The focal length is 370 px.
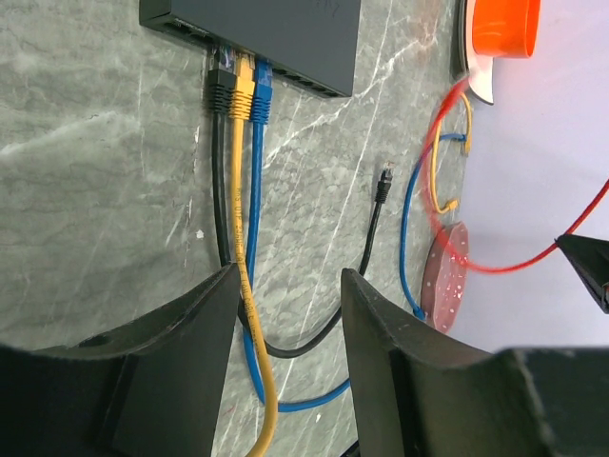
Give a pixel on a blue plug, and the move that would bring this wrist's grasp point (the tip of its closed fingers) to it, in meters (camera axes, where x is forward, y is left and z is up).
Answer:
(264, 93), offset (0.071, 0.017, 0.099)

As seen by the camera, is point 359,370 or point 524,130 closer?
point 359,370

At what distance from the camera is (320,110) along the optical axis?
0.295 m

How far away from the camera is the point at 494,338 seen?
699 mm

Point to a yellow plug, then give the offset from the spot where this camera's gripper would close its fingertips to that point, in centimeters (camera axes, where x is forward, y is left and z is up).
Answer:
[245, 88], offset (5.9, 2.7, 9.8)

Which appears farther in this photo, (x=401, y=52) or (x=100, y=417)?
(x=401, y=52)

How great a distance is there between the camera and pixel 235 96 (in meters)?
0.204

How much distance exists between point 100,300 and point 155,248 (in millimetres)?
36

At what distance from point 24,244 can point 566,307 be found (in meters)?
0.753

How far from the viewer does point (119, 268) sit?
181mm

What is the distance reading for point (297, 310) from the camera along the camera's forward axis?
0.309 m

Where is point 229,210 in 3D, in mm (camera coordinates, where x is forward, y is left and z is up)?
(231, 45, 12)

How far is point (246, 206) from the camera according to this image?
0.245m

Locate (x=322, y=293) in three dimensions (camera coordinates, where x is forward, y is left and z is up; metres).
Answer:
(0.337, -0.017, -0.057)

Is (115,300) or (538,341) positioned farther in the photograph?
(538,341)

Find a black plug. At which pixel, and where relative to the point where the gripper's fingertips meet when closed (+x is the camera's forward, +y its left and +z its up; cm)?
[221,88], offset (4.7, 3.7, 9.3)

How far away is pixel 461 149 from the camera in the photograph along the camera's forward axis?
639 millimetres

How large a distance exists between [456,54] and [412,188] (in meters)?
0.237

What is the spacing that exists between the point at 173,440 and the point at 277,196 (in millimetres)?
201

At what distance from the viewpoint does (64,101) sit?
15.2 cm
